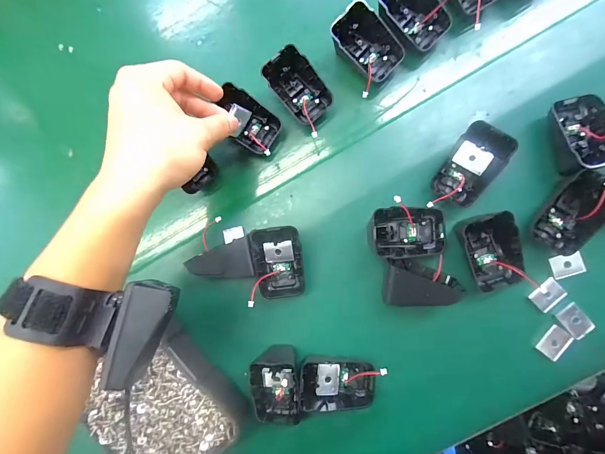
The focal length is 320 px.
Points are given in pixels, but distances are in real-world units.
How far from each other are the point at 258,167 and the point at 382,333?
21.4 centimetres

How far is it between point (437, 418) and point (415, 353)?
0.204ft

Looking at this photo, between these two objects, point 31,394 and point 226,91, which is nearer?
point 31,394

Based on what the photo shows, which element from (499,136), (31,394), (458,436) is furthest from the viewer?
(458,436)

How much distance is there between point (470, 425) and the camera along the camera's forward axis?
11.60 inches

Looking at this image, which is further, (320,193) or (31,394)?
(320,193)

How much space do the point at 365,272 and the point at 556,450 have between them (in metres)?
0.488

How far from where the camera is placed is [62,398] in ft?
0.638

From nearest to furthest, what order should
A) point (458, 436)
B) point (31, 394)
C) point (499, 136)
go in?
point (31, 394) → point (499, 136) → point (458, 436)

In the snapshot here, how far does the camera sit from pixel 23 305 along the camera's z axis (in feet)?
0.599

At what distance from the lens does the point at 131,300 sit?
208mm

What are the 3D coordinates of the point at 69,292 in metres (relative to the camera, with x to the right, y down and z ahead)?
(-0.139, 0.039, 0.190)

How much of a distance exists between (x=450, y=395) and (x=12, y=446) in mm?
325

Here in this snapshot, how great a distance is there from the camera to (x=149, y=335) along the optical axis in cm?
21.0

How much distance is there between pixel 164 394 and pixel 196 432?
46 mm

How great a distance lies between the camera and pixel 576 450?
1.604ft

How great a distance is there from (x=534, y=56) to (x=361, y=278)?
270 mm

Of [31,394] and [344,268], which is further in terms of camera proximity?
[344,268]

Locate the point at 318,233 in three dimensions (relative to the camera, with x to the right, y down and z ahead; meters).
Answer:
(0.016, 0.006, 0.315)

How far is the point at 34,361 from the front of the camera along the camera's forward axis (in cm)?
18.1

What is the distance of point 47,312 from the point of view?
0.184 m

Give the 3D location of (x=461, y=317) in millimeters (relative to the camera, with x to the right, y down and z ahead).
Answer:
(152, 86, 304)

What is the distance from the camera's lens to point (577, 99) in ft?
0.944
